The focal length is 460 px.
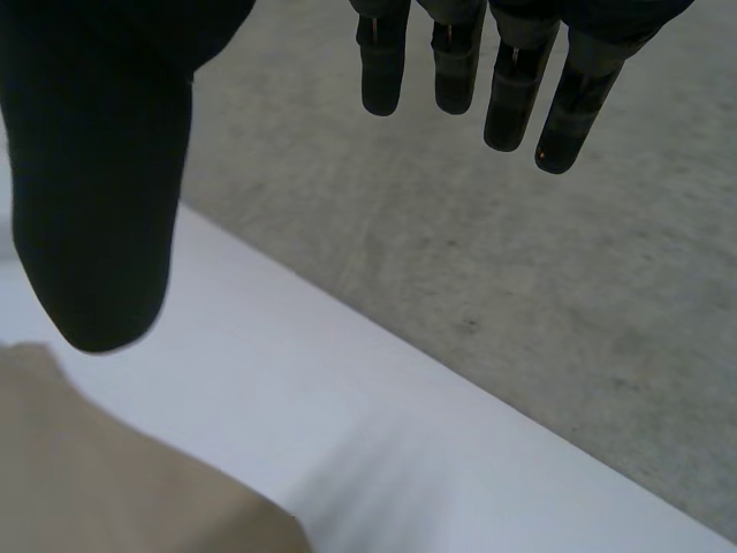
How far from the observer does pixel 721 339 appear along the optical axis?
1.740ft

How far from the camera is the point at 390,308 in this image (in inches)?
28.07

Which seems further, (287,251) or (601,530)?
(287,251)

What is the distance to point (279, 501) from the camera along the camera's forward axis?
32.5 centimetres

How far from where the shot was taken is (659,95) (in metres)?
0.529

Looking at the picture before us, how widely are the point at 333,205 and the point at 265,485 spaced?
0.482 meters

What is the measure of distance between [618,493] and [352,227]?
50.6 centimetres

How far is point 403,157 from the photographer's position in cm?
67.4

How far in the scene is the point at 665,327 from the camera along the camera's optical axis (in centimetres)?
55.4

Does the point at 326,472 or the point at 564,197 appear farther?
the point at 564,197

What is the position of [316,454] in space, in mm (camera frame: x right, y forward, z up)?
(-41, 382, -153)

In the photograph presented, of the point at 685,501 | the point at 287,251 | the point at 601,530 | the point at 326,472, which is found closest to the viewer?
the point at 326,472

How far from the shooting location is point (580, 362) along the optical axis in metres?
0.601

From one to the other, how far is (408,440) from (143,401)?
0.249 meters

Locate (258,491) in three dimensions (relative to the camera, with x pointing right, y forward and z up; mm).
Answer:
(-77, 327, -158)

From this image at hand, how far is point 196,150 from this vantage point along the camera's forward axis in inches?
33.32

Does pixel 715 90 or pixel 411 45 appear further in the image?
pixel 411 45

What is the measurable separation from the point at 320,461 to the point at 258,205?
525 mm

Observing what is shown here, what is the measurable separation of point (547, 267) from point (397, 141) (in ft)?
0.920

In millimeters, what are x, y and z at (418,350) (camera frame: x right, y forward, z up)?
(80, 672, -115)

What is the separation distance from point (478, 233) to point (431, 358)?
19.4 centimetres

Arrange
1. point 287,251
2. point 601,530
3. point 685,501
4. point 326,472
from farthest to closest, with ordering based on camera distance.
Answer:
point 287,251, point 685,501, point 601,530, point 326,472

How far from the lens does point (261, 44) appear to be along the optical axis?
756 millimetres
